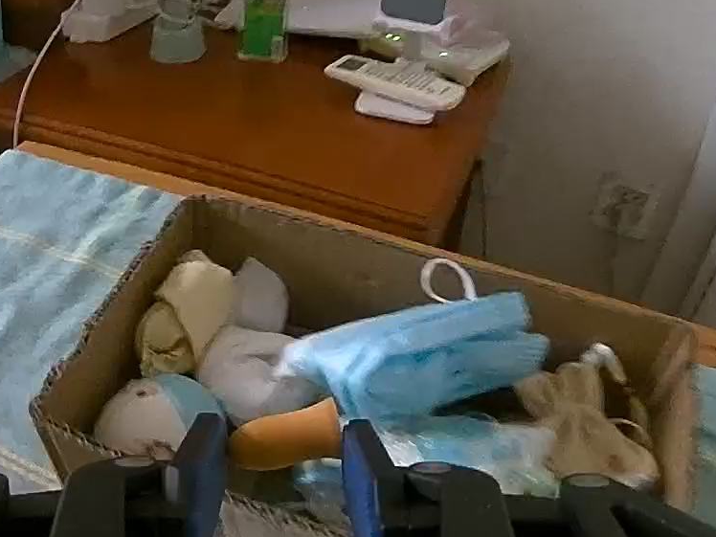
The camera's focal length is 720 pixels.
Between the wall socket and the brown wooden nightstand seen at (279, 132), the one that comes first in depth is the brown wooden nightstand.
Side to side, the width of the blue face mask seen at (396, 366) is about 1.5 inches.
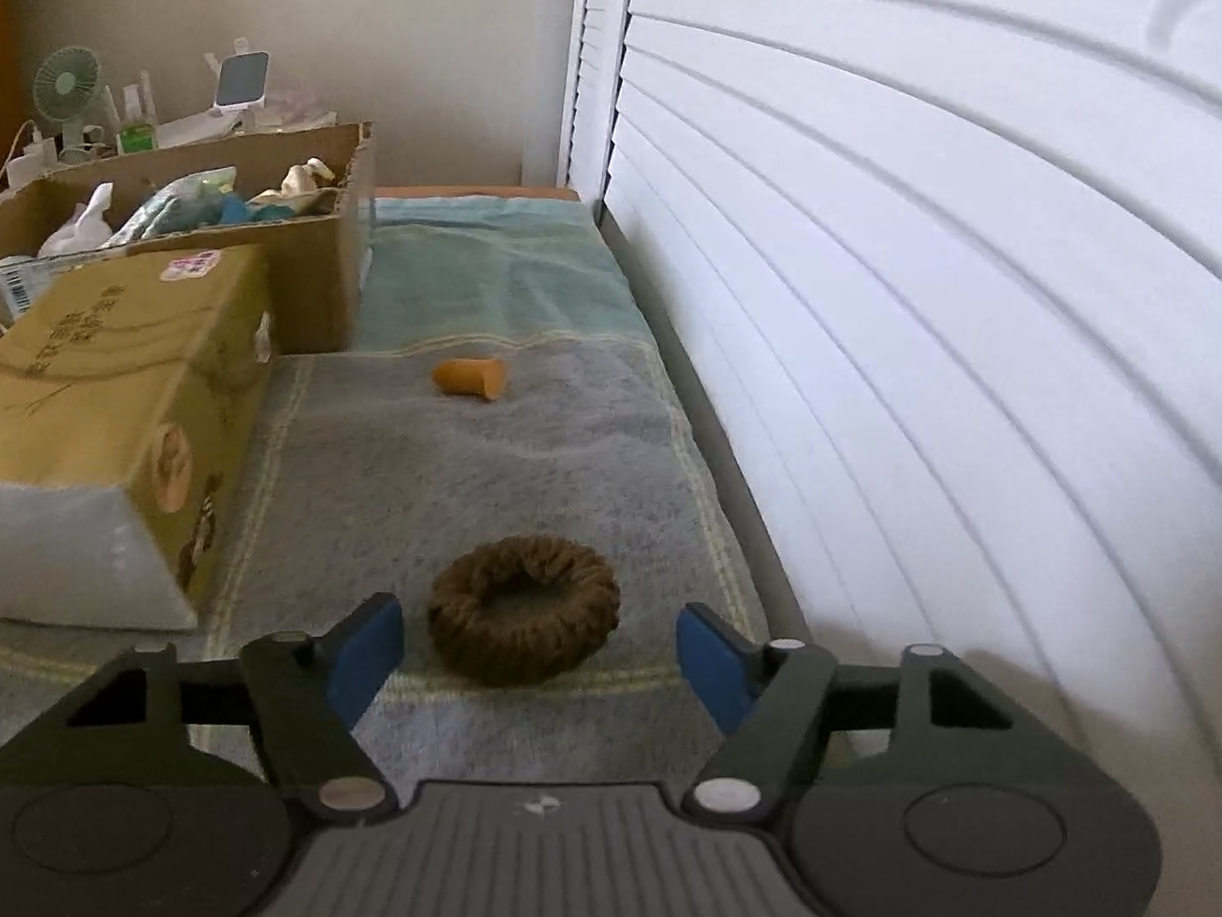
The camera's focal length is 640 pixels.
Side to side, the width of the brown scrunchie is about 1.9 inches.
